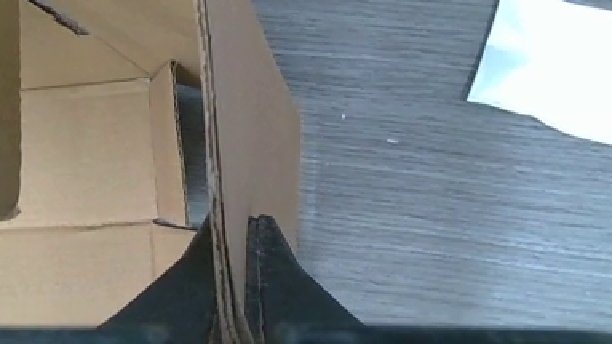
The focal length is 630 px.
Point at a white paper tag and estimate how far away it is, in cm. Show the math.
Pixel: (579, 68)
Opposite edges: (559, 130), (592, 8)
Size in pixels = √((592 - 559)² + (130 - 8)²) = 126 px
True size ≈ 4.9 cm
Distance from the camera = focal length · true size / size in pixels = 630 · 4.9 / 126 = 24.5 cm
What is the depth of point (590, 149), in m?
0.235
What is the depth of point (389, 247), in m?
0.243
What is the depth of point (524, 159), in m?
0.238
